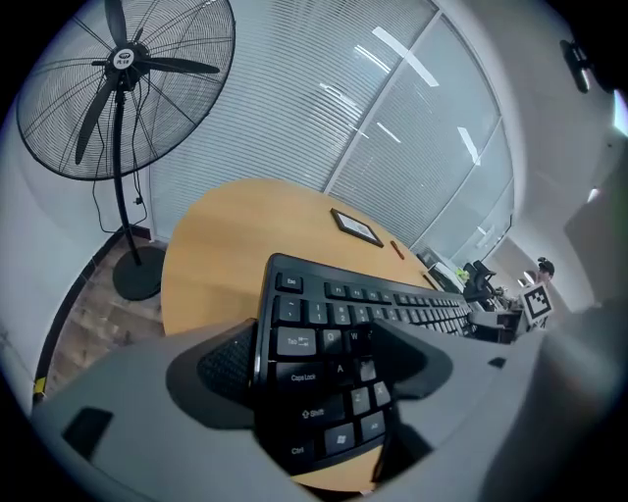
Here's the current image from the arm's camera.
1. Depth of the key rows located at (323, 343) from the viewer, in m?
Its depth is about 0.095 meters.
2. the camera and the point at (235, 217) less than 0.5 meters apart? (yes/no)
yes
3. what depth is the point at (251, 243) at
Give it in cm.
It's about 23.1 centimeters away.
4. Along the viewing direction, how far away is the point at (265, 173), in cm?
Depth: 70.2 centimeters.
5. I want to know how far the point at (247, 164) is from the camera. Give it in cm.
It's roughly 65.2 centimeters from the lens.
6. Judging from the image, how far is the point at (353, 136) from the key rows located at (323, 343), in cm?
I get 89.0 centimeters.
